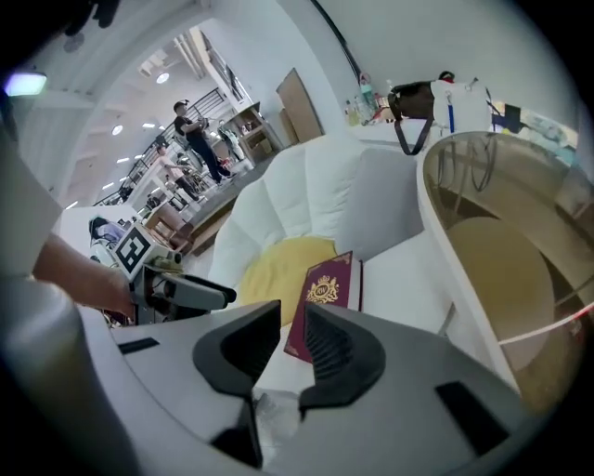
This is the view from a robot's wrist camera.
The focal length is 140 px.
Operator: the depth at the book at (325, 298) in millimetres? Answer in a sentence.
Robot: The distance from the camera to the book at (325, 298) is 267 mm.
Operator: is the spot at pixel (190, 249) behind the spot at pixel (353, 114) depth-wise
(yes/no)
Robot: yes
Operator: Between the book at (325, 298) and the spot at pixel (401, 237), what's the distance in millimetres? Answer in a sentence.
Robot: The vector from the book at (325, 298) to the spot at pixel (401, 237) has a length of 197 mm.
Operator: If I'm looking through this camera, how far away is the spot at pixel (241, 325) in millimetres? Answer in a sentence.
Robot: The range from the camera to the spot at pixel (241, 325) is 65 mm.
Operator: Report the depth value at the spot at pixel (401, 237). In millimetres, please. Answer in a sentence.
Robot: The distance between the lens and the spot at pixel (401, 237) is 240 mm.
